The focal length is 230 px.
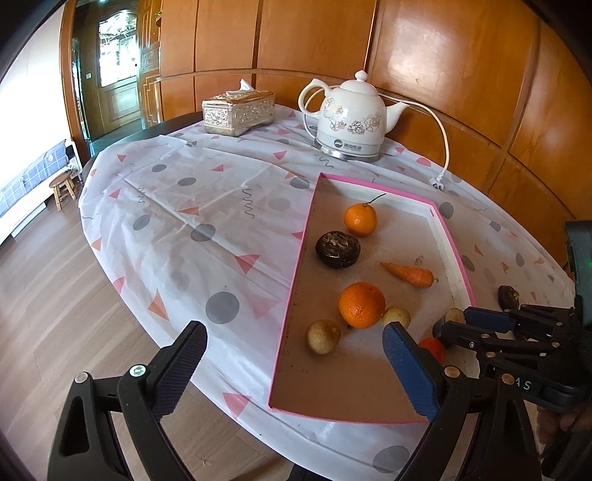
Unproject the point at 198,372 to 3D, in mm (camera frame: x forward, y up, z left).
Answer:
(173, -103, 86)

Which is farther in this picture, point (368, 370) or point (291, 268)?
point (291, 268)

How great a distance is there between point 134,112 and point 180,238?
13.866 feet

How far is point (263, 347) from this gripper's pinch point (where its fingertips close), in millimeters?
62

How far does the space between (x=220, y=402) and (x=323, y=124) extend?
0.487 m

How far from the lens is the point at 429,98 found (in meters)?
0.361

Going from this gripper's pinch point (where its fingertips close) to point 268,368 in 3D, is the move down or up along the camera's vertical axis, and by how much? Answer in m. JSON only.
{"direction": "down", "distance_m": 0.052}

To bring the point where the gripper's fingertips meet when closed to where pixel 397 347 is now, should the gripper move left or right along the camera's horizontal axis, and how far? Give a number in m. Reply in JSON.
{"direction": "right", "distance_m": 0.048}

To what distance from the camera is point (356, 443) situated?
129 millimetres

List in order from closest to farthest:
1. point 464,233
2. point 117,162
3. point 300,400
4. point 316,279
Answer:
point 300,400
point 316,279
point 464,233
point 117,162

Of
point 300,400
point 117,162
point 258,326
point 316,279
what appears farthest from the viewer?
point 117,162

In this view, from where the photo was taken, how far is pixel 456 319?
0.553ft

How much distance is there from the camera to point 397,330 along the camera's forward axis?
98 mm

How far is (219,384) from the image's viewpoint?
0.166 m

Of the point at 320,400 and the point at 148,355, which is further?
the point at 148,355

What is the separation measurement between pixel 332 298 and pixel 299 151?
32.3cm

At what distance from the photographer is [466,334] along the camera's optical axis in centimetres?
13.3

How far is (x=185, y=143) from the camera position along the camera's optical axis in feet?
1.429

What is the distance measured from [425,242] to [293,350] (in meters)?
0.229

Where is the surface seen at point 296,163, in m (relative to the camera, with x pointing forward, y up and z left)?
(0.387, 0.171, -0.004)

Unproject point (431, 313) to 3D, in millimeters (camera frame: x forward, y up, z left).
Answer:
(200, -58, -142)

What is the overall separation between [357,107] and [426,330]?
0.397 metres

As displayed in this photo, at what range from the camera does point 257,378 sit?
0.532ft

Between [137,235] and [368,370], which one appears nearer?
[368,370]

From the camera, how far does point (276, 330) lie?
0.182 metres

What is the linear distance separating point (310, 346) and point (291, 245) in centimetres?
12.3

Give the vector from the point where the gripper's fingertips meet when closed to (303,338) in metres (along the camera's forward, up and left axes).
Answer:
(0.046, -0.031, -0.007)
